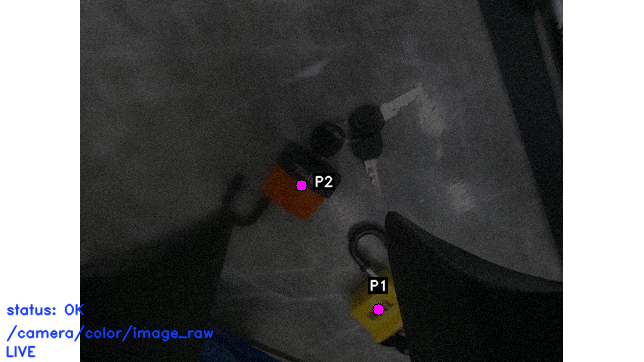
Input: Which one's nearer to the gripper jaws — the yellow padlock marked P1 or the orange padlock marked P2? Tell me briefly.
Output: closer: the orange padlock
